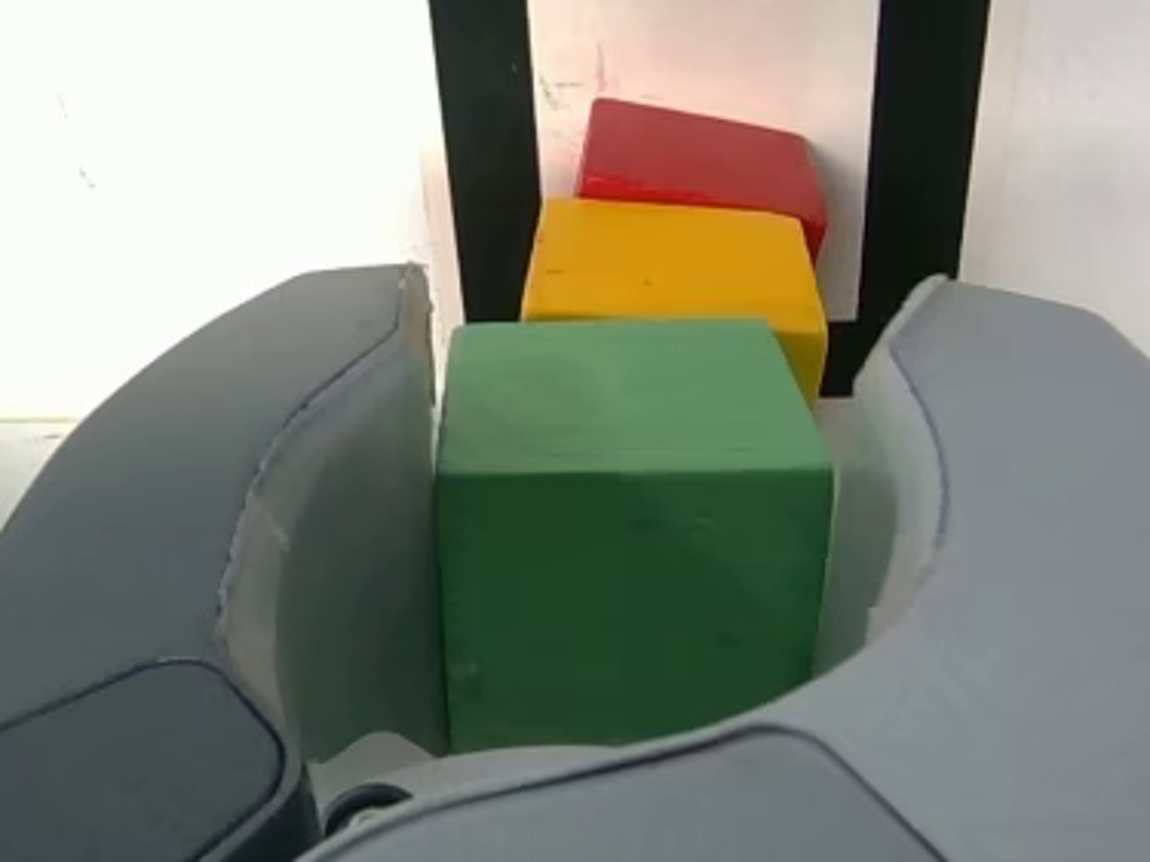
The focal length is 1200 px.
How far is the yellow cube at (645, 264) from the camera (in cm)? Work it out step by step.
Real span ~ 4.4 cm
Edge pixels: (536, 233), (822, 315)
Span in the image = sqrt((822 - 536)**2 + (315 - 233)**2) = 298 px
Depth = focal length * real span / span in the image = 1200 * 4.4 / 298 = 17.7 cm
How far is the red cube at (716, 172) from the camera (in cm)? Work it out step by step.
Real span ~ 4.1 cm
Edge pixels: (587, 138), (824, 201)
Span in the image = sqrt((824 - 587)**2 + (201 - 138)**2) = 245 px
Depth = focal length * real span / span in the image = 1200 * 4.1 / 245 = 20.1 cm
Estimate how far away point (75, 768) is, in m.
0.069
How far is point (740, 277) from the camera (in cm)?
17.3
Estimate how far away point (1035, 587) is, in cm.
6.9
